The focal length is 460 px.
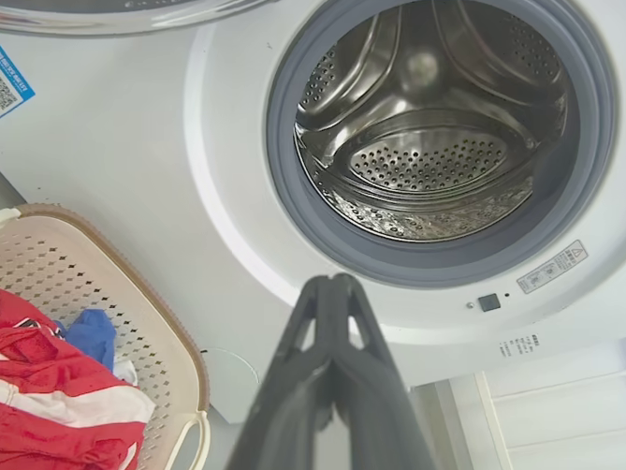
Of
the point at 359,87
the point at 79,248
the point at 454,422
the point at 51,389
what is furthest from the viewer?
the point at 454,422

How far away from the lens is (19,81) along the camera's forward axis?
49.6 centimetres

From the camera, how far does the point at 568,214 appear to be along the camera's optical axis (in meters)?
0.470

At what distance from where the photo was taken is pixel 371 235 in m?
0.567

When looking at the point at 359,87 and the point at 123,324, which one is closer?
the point at 123,324

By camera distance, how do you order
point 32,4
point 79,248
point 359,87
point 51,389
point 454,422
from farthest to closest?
point 454,422, point 359,87, point 79,248, point 51,389, point 32,4

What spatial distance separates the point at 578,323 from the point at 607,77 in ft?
0.920

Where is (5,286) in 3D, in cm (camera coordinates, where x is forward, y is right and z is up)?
(52.6, -33.9, -5.7)

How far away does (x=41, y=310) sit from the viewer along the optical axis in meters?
0.545

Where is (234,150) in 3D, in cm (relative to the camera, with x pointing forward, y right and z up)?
(50.8, -8.4, 9.0)

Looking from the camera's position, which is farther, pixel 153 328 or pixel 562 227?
pixel 153 328

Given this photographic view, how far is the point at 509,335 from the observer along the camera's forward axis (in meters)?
0.545

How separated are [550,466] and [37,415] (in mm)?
1866

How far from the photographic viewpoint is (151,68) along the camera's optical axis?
458 millimetres

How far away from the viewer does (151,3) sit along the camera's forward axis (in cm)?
25.6

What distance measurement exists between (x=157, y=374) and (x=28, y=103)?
335 mm

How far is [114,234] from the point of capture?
0.576 metres

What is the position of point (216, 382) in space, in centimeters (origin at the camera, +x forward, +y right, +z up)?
(69.7, -14.6, -22.4)

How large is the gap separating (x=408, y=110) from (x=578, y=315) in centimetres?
46.7

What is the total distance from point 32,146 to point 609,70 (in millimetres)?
596

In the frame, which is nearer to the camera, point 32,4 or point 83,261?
point 32,4

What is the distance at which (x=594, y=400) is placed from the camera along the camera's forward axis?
5.394ft

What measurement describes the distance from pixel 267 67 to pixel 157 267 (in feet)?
0.937
